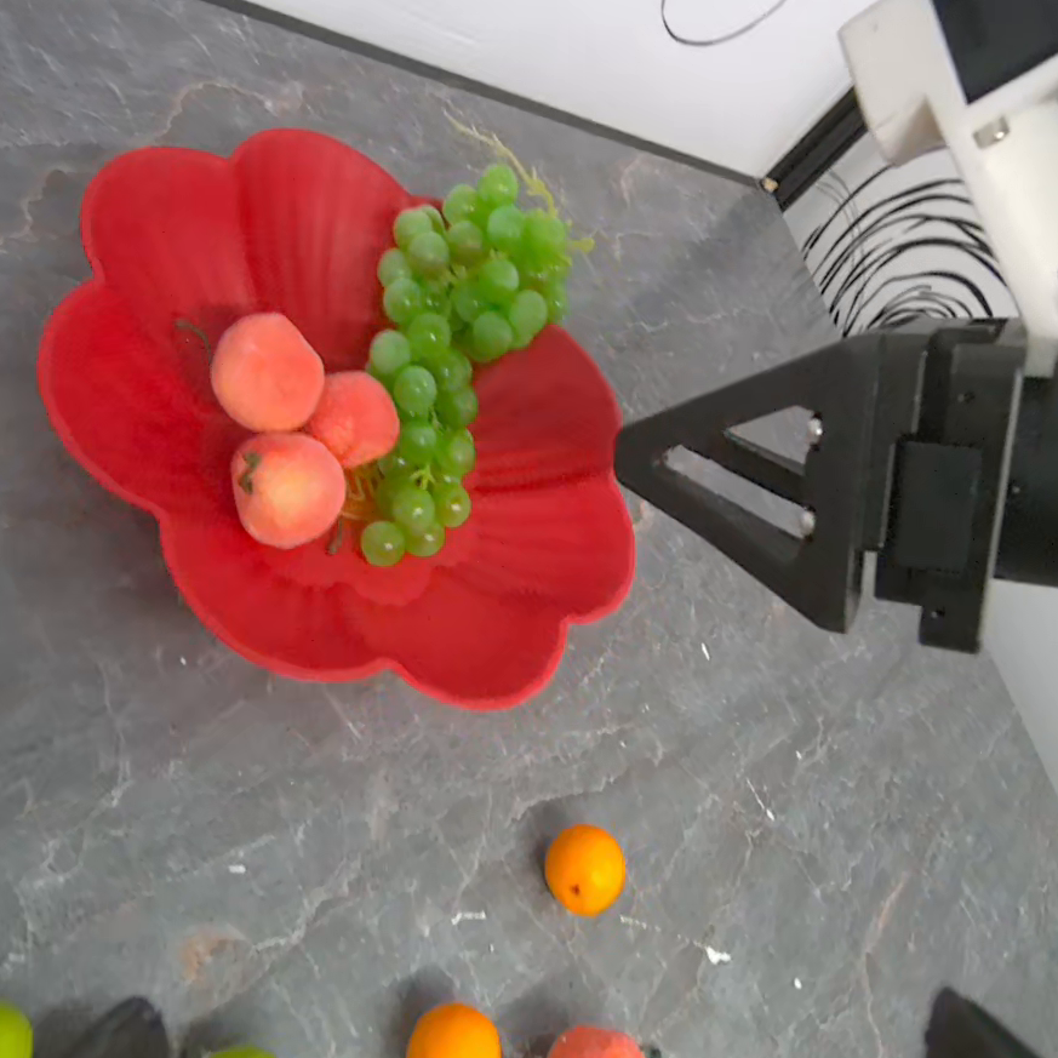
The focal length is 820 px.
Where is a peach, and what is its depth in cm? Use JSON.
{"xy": [262, 362], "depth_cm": 30.4}
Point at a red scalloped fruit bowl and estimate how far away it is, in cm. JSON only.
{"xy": [213, 236], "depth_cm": 34.2}
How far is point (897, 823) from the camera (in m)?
0.507
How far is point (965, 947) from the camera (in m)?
0.497
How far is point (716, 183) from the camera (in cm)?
71.2
